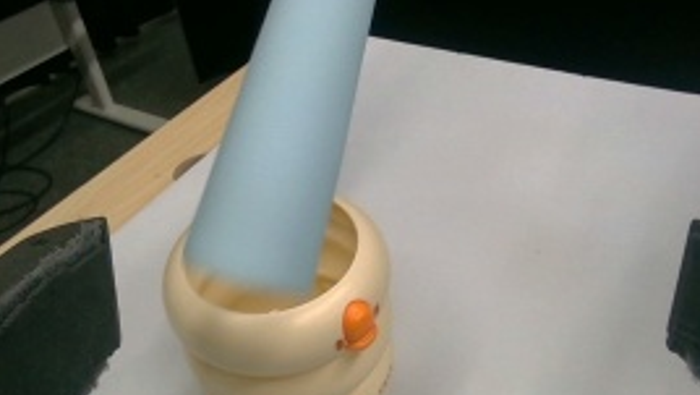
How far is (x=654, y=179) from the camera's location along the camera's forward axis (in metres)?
0.422

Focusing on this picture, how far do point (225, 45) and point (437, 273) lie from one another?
1.397 m

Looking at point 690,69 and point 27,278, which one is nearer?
point 27,278

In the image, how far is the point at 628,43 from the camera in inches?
26.04

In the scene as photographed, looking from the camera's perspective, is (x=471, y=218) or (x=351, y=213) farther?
(x=471, y=218)

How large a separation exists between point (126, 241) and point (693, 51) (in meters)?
0.617

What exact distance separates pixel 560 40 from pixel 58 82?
6.474 ft

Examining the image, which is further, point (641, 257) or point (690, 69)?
point (690, 69)

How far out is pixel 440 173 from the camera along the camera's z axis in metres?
0.443

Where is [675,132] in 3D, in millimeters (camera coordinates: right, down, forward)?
(266, -53, 464)

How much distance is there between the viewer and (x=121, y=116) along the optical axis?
1874mm

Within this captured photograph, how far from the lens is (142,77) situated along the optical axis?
2.106 m

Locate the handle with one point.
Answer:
[293,111]

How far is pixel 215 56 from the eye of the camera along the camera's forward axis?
5.466 ft

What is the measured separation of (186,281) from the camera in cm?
23.9

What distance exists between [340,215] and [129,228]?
0.717ft

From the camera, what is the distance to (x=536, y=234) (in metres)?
0.387

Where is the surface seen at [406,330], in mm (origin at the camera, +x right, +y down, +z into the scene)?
(33, 78, 334)
